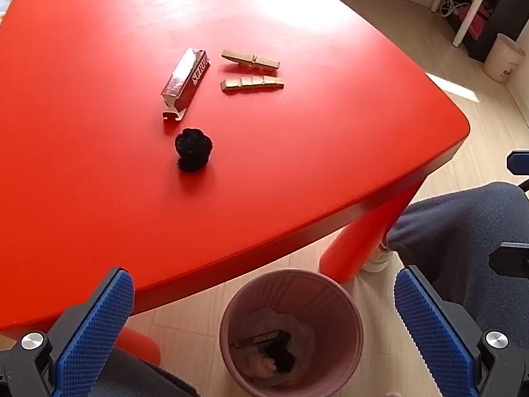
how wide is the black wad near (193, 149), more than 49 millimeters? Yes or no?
no
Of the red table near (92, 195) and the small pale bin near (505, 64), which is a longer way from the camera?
the small pale bin
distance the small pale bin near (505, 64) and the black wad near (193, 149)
176 centimeters
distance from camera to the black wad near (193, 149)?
23 centimeters
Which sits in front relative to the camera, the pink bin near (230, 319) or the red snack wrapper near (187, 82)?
the red snack wrapper
